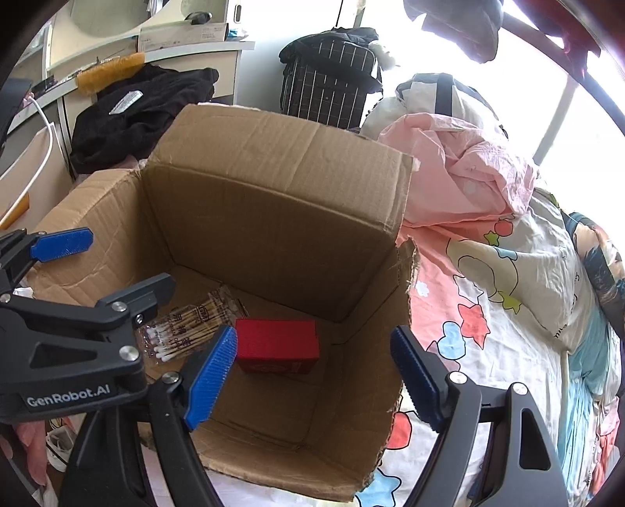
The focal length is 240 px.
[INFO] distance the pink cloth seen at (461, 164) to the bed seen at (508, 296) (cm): 28.0
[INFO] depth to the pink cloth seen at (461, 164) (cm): 34.3
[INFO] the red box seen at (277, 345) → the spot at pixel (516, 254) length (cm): 44.8
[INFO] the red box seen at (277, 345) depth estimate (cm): 18.2
